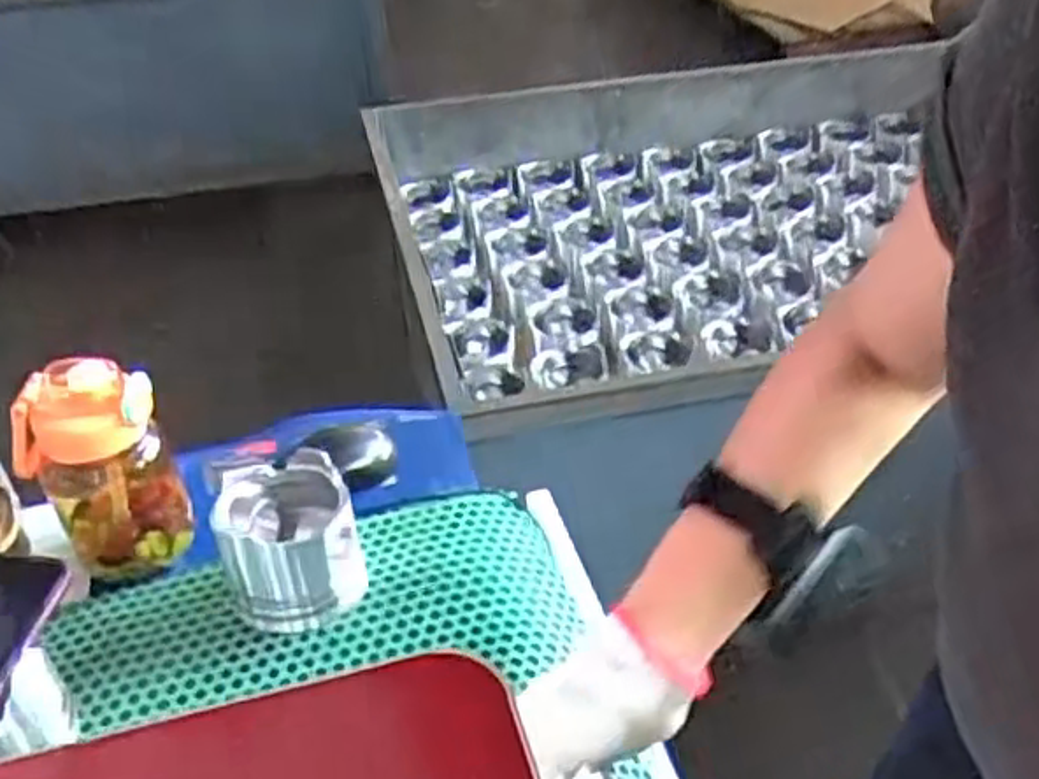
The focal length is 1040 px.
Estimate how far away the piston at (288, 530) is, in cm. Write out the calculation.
Edges: (267, 463), (313, 629)
Physical size ≈ 12.0 cm
Size in pixels = √((313 − 267)² + (629 − 463)²) = 172 px
Distance from the camera = focal length × physical size / size in pixels = 1040 × 12.0 / 172 = 72.6 cm
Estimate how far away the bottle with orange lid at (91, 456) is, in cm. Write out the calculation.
Edges: (63, 357), (136, 580)
Physical size ≈ 16.8 cm
Size in pixels = √((136 − 63)² + (580 − 357)²) = 235 px
Distance from the camera = focal length × physical size / size in pixels = 1040 × 16.8 / 235 = 74.3 cm
